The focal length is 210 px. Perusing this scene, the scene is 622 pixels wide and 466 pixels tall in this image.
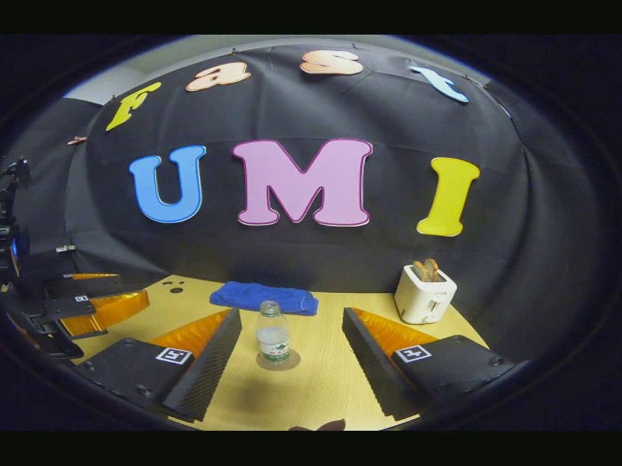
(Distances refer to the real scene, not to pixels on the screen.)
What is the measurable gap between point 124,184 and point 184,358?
0.941m

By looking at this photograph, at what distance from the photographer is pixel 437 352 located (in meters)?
0.072

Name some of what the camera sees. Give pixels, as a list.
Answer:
- blue cloth (262,295)
- water bottle (273,338)

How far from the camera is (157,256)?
0.708 metres

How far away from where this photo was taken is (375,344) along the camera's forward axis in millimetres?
95

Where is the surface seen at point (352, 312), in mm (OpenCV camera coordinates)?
(30, 62, 138)

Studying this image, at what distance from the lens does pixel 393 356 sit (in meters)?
0.078

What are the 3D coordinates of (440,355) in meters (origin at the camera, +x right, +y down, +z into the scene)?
(0.063, 0.060, 0.069)

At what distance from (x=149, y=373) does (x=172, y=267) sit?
86.6cm

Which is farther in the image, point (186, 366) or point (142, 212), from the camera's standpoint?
point (142, 212)

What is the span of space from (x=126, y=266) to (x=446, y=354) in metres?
1.028

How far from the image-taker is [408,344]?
0.090 m

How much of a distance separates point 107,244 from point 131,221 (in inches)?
6.97

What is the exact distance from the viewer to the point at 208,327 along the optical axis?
0.106m

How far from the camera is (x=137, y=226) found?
0.658 m

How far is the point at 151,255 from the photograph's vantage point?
2.286 feet

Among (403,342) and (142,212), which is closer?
(403,342)

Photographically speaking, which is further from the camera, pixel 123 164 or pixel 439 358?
pixel 123 164
